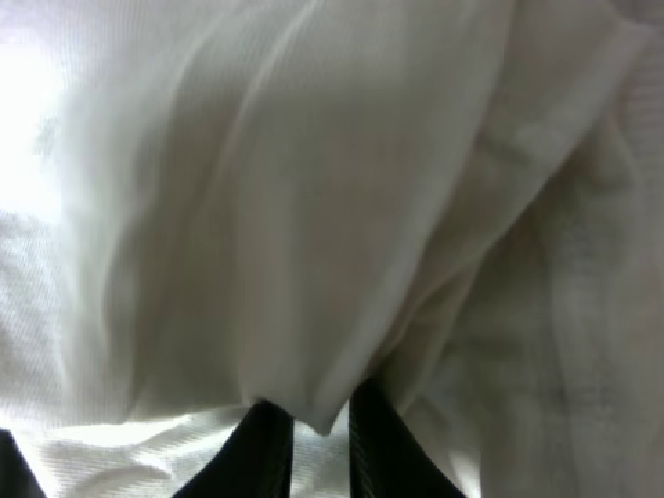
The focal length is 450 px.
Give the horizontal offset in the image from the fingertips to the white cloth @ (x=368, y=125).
Right: 0.8 cm.
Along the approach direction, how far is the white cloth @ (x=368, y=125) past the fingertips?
0.7 cm.
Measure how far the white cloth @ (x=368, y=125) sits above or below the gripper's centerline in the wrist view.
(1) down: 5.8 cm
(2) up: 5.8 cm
2
